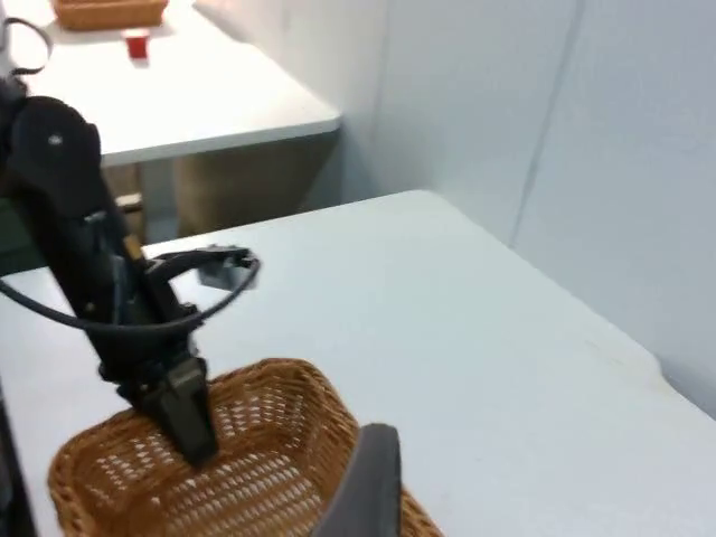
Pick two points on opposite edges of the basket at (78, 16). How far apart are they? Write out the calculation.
Physical size ~ 24.6 cm
Opposite edges: (57, 15), (161, 15)
Size in pixels = 161 - 57 = 104 px
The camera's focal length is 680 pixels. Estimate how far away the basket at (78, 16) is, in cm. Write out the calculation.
Depth = focal length * physical size / size in pixels = 680 * 24.6 / 104 = 160.8 cm
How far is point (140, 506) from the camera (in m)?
0.48
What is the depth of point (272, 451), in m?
0.55
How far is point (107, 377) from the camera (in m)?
0.44
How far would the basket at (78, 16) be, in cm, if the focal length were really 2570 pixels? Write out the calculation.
Depth = focal length * physical size / size in pixels = 2570 * 24.6 / 104 = 607.9 cm
